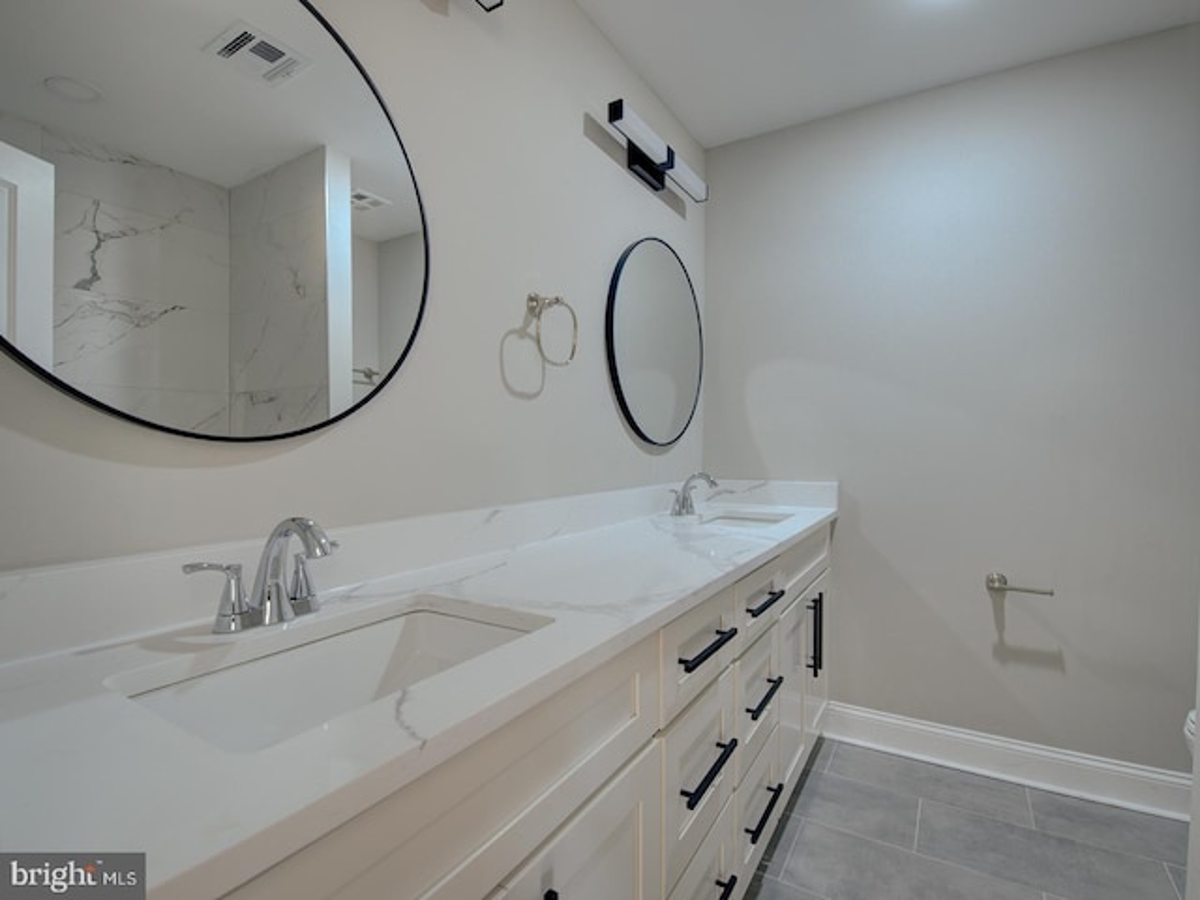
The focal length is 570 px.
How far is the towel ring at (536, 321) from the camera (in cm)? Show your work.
Endpoints: (551, 296), (551, 366)
Physical size ≈ 19.4 cm
Size in pixels = 366 - 296 = 70 px
Depth = focal length × physical size / size in pixels = 570 × 19.4 / 70 = 158.0 cm
